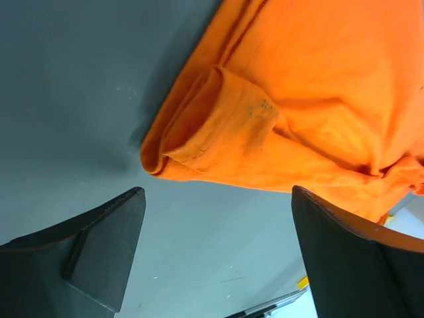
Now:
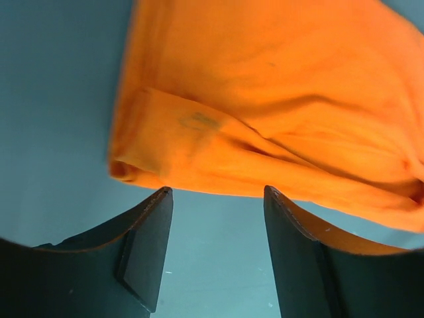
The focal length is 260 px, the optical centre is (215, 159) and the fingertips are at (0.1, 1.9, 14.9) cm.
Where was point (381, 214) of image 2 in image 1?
[345, 202]
